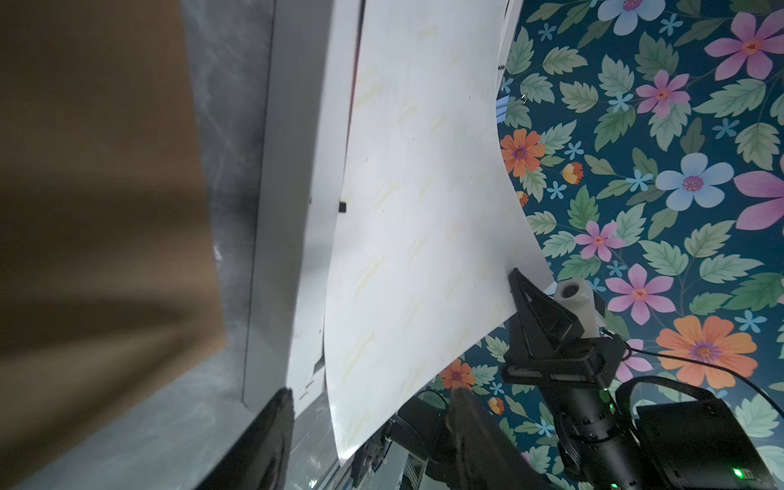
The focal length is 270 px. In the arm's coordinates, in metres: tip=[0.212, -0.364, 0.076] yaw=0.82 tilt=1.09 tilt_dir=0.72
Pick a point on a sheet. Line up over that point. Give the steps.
Sheet: pixel (434, 235)
Spot straight below the gripper: (286, 358)
Gap right in the picture ≈ 0.141 m
Gap up in the picture ≈ -0.013 m (as if seen from straight overhead; perspective puts the point's pixel above the landing spot)
Picture right, in the arm's axes = (cos(yaw), sin(yaw)) = (cos(0.82), sin(0.82)) = (0.682, 0.731)
Picture up, in the arm's axes = (-sin(yaw), cos(yaw)) = (-0.731, 0.682)
Move = gap right · picture right + gap up · picture up = 0.141 · (0.682, 0.731) + (-0.013) · (-0.731, 0.682) = (0.106, 0.094) m
Goal = tip + move = (0.212, -0.364) + (0.106, 0.094) = (0.318, -0.270) m
Length of the move = √(0.106² + 0.094²) = 0.142 m
Already lined up (within 0.02 m)? 0.142 ≥ 0.02, so no
